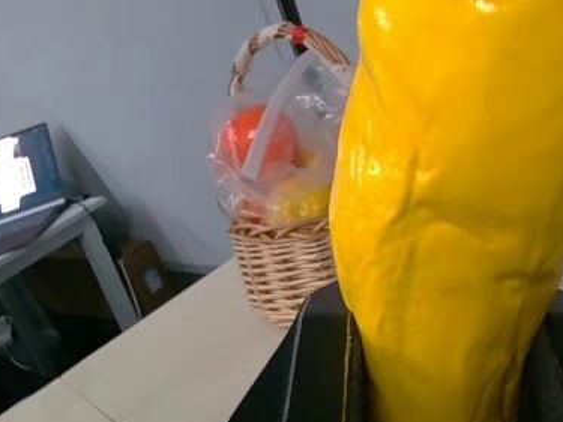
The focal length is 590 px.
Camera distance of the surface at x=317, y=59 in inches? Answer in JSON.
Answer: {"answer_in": 20.5}
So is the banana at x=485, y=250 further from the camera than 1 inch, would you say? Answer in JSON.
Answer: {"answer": true}
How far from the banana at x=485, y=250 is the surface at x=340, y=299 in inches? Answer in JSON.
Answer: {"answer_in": 0.9}
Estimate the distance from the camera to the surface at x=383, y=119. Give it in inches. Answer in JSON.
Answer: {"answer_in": 2.4}
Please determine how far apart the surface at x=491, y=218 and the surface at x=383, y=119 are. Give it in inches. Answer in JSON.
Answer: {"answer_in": 0.6}
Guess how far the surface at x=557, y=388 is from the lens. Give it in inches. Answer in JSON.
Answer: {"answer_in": 2.4}
